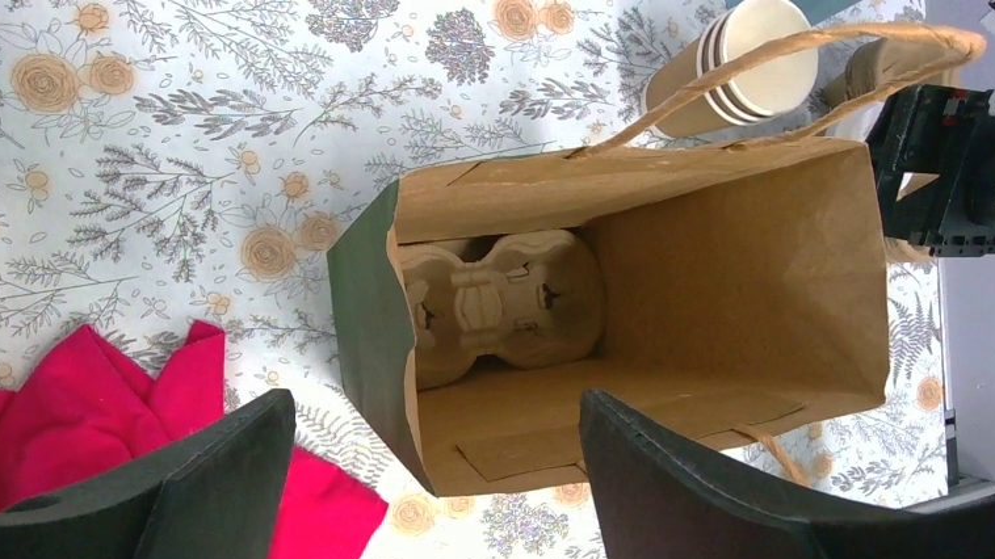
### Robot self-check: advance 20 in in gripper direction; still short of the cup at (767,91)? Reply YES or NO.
NO

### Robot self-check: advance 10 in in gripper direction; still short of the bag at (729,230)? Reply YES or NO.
NO

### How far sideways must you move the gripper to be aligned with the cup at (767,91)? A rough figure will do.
right by 24 cm

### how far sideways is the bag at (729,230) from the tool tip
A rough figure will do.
right by 16 cm

